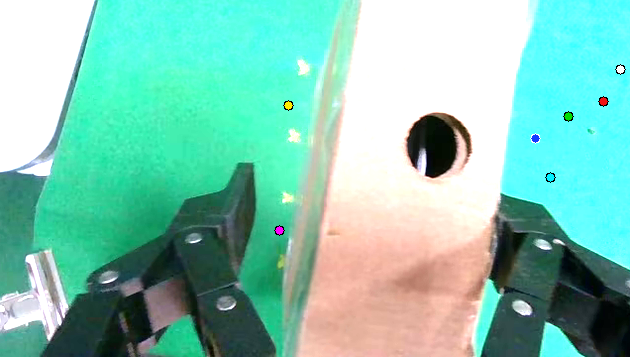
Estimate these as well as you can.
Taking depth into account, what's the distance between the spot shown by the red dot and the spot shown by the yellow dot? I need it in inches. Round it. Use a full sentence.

The spot shown by the red dot and the spot shown by the yellow dot sit about 12 inches from each other.

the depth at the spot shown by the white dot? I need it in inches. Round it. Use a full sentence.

From the viewpoint of this photo, the spot shown by the white dot is 16 inches away.

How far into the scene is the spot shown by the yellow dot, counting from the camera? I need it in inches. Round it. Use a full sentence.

From where the picture was taken, the spot shown by the yellow dot is about 15 inches away.

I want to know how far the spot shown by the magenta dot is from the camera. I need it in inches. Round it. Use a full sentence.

Seen from the camera, the spot shown by the magenta dot lies at a depth of 15 inches.

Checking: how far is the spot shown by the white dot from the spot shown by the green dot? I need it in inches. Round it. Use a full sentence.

The segment joining the spot shown by the white dot and the spot shown by the green dot has a length of 3 inches.

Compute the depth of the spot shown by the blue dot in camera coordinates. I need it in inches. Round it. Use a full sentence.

The depth of the spot shown by the blue dot is 16 inches.

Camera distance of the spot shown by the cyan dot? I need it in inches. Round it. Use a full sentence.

In camera coordinates, the spot shown by the cyan dot has a depth of 15 inches.

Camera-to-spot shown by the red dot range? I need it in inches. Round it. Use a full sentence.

The camera's distance to the spot shown by the red dot comes out to 16 inches.

